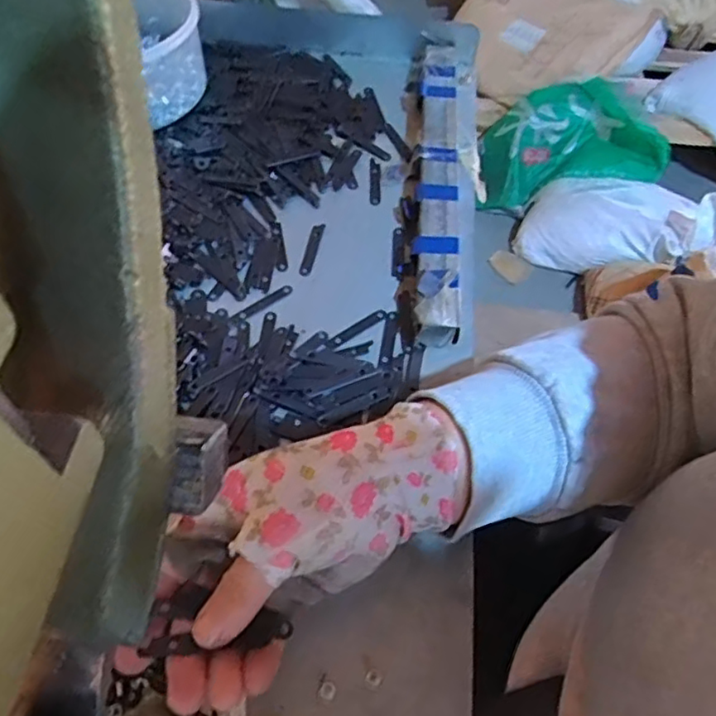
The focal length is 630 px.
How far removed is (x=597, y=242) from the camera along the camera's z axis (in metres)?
1.541

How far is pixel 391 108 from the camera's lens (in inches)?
22.91

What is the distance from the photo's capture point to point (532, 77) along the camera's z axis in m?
1.762

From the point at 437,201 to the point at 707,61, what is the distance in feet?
6.125

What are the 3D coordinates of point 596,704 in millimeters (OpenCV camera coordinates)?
(118, 172, 299)

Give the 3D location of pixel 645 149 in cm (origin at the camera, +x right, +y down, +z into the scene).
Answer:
(77.3, -56.0, 168.9)

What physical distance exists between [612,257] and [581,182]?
224 mm

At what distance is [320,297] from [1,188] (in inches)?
12.78

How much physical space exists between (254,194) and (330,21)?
238mm

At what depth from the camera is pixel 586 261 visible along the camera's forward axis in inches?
61.52

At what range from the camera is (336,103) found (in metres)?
0.577

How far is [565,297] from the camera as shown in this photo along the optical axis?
1572mm

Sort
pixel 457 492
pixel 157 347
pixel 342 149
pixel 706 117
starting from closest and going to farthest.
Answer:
pixel 157 347 → pixel 457 492 → pixel 342 149 → pixel 706 117

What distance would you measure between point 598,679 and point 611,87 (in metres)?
1.777

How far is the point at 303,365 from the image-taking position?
40.7 centimetres

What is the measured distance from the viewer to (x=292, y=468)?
0.880ft

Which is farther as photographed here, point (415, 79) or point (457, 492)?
point (415, 79)

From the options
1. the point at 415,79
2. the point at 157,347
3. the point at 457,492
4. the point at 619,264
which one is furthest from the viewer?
the point at 619,264

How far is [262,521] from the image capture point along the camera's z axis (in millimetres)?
257

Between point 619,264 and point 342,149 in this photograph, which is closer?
point 342,149

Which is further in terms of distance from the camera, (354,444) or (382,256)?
(382,256)

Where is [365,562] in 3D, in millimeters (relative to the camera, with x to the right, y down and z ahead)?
(3, 94, 285)
